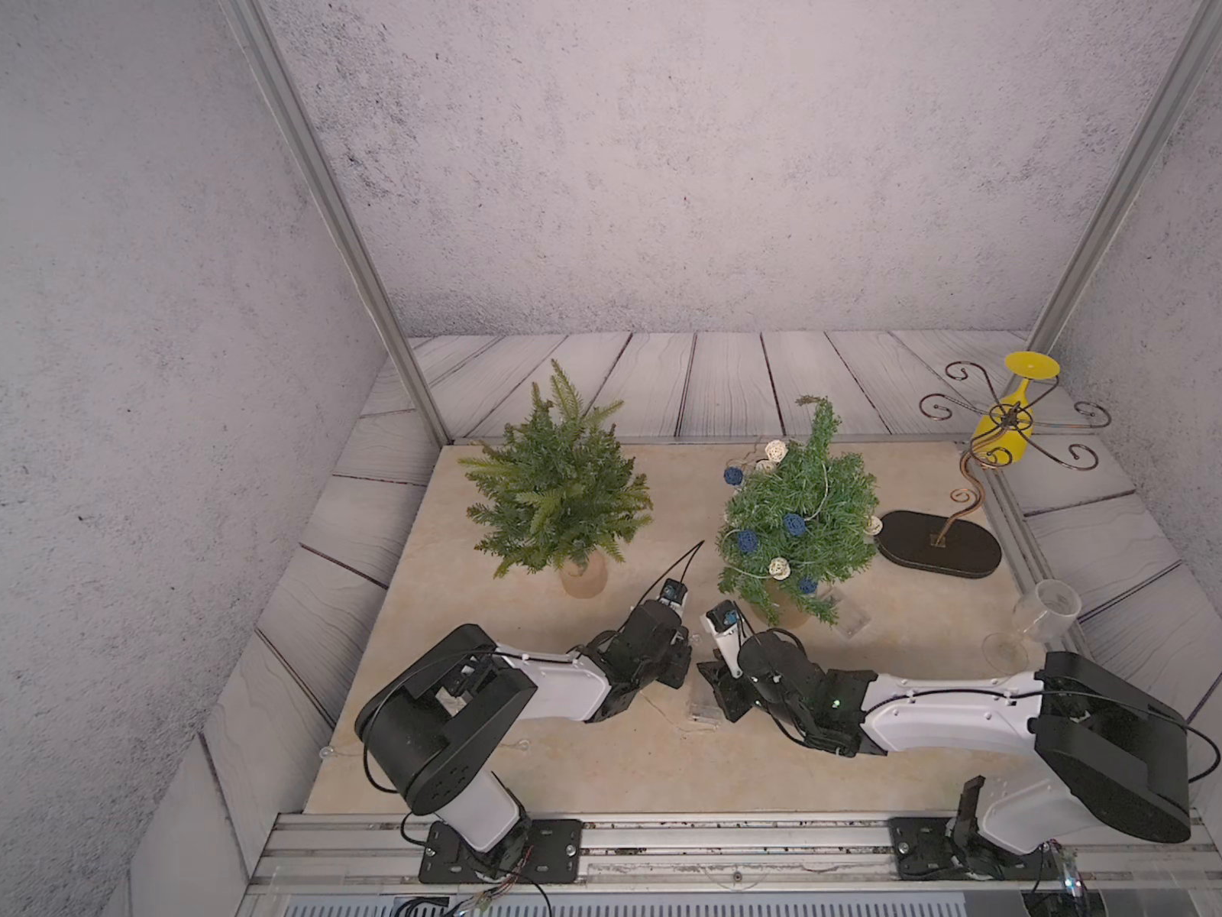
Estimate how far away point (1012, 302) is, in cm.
103.5
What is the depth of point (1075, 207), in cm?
91.0
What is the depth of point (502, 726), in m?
0.478
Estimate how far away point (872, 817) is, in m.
0.785
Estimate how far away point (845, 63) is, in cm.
77.0
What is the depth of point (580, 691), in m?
0.614
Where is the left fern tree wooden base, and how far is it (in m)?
(583, 572), 0.974 m
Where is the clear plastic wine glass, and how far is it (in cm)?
(1055, 604), 78.1 cm
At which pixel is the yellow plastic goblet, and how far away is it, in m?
(1003, 434), 0.840 m
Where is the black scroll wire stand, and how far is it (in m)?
(1010, 426), 0.823 m
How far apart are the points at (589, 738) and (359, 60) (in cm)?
98.0
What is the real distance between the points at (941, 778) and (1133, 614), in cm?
40.2
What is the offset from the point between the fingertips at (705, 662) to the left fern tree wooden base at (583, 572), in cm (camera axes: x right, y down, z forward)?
-20.0, -10.8, 13.8
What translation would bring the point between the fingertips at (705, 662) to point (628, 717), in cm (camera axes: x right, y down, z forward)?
-11.5, 9.4, 3.2
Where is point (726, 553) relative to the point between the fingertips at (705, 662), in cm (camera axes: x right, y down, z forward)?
3.1, -15.8, -0.4
